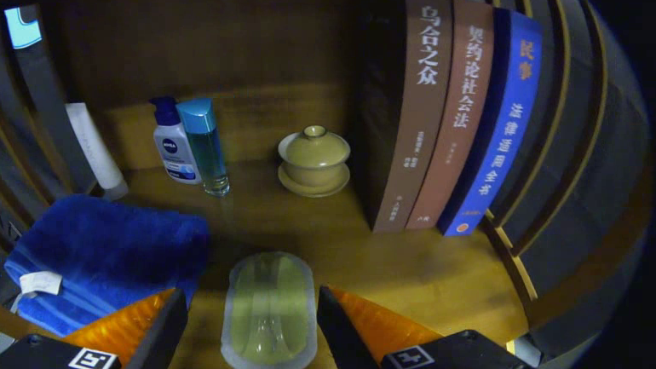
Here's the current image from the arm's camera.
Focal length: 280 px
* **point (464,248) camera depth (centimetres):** 28.3
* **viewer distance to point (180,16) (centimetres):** 23.7
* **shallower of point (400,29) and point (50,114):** point (400,29)
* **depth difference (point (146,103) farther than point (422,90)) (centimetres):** 10.8
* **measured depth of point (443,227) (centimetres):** 29.7
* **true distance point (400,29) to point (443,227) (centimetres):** 23.3
